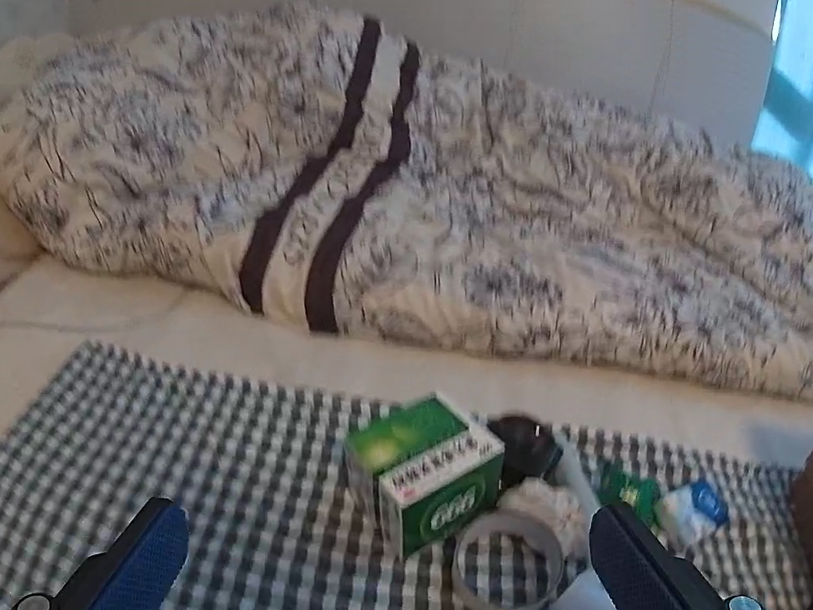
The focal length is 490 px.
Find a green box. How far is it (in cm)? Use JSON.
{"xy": [426, 466], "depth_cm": 32.9}
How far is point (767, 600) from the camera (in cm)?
30.3
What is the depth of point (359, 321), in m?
0.560
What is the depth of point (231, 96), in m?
0.695
